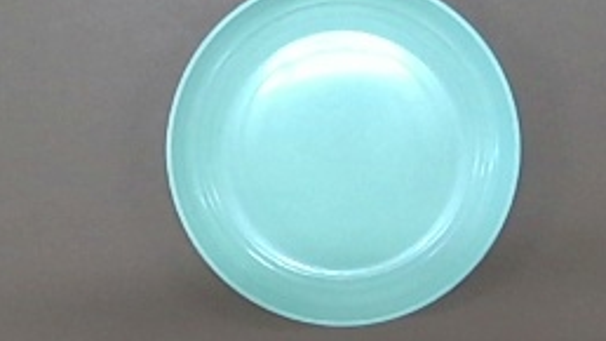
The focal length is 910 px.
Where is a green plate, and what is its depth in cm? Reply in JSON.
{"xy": [341, 128], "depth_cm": 52.4}
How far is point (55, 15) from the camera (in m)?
0.526
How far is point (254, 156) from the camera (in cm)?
52.6
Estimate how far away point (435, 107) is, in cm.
52.0
